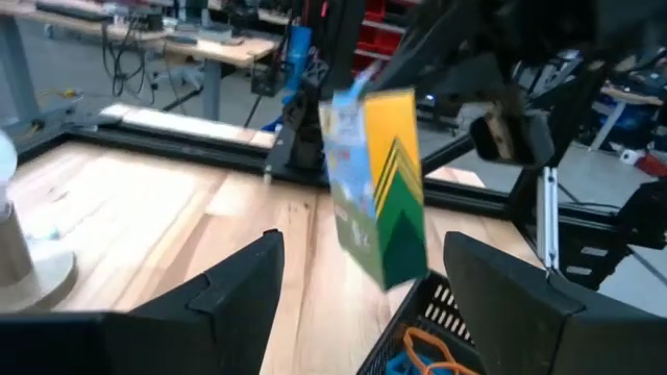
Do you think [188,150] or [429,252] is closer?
[429,252]

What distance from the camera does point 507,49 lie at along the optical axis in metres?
0.19

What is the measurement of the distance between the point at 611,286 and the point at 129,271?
242.8 centimetres

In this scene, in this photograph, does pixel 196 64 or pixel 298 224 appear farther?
pixel 196 64

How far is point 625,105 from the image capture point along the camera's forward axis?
12.715 ft

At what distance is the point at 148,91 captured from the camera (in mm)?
2869

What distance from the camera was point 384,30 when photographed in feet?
12.06

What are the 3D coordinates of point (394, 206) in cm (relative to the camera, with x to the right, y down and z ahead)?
(2.8, 0.8, 16.3)

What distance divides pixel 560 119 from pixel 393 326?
16.02 inches

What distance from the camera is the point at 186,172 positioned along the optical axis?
502 mm

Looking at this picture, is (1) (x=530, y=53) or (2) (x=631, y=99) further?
(2) (x=631, y=99)

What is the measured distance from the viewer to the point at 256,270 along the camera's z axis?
0.08 metres

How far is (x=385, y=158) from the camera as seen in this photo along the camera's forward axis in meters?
0.16

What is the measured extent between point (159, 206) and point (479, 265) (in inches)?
16.67

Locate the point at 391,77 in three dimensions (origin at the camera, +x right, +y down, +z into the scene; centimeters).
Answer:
(3.1, -6.4, 19.1)

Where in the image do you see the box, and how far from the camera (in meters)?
(377, 182), 0.157 meters

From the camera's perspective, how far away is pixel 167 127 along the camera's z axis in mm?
591

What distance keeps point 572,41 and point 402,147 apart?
4.38 inches
